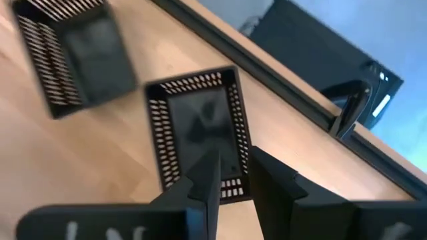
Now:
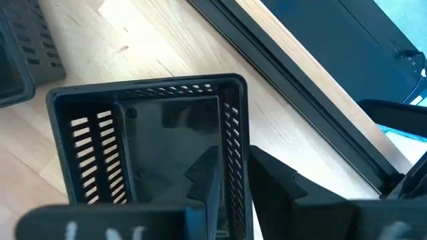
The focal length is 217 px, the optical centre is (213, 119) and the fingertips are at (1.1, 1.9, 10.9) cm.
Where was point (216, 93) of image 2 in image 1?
[223, 82]
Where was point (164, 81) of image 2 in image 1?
[191, 72]
